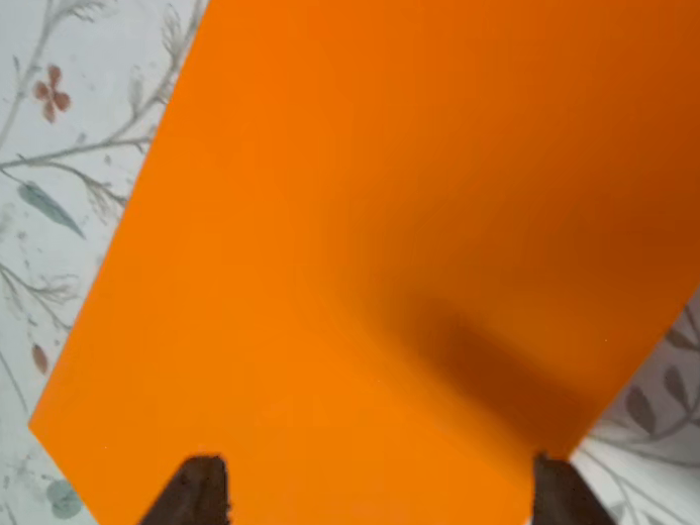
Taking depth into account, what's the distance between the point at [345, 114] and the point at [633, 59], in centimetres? roughly 5.2 centimetres
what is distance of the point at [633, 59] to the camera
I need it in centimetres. Looks like 9.8 centimetres.
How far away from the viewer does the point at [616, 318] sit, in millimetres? It's roughly 109 millimetres from the lens.
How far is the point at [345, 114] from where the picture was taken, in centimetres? Looks like 12.5 centimetres.
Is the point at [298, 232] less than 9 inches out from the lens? yes
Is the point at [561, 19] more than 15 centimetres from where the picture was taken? no
